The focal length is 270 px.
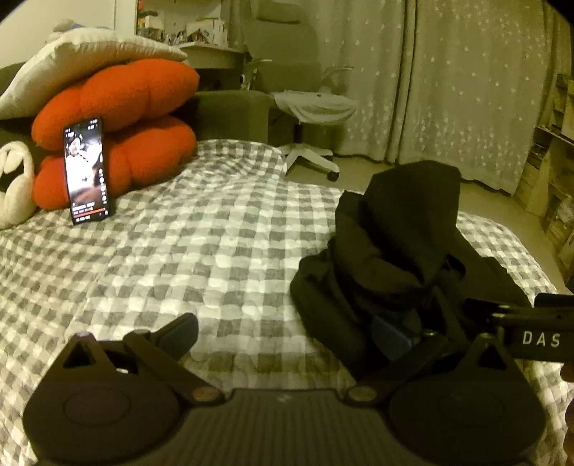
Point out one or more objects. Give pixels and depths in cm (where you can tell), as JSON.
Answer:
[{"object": "grey-and-white checked bed cover", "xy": [215, 251], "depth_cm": 25.9}, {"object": "crumpled black garment", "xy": [395, 258]}, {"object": "lit phone", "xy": [88, 172], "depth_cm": 30.2}, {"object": "white pillow", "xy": [83, 61]}]

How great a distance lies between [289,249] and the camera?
275 millimetres

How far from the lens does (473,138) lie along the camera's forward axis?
4.552ft

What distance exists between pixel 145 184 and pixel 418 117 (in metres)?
1.71

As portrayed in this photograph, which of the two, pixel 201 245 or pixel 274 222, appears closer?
pixel 201 245

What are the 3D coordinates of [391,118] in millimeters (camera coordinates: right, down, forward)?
(708, -888, 1503)

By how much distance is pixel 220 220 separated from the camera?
300 millimetres

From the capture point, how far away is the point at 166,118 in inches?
17.47

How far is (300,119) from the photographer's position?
1.11 m

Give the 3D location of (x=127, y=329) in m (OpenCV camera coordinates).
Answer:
(-0.123, 0.060, 0.177)

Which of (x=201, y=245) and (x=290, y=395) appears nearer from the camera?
(x=290, y=395)

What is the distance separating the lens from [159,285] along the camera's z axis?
21.6 cm

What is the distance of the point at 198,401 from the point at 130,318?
0.540 ft

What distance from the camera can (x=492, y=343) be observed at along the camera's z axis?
2.86 inches

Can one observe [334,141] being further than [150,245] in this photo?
Yes

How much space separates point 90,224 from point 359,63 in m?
1.74

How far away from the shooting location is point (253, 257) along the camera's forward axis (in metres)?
0.26

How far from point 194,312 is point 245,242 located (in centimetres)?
10.2
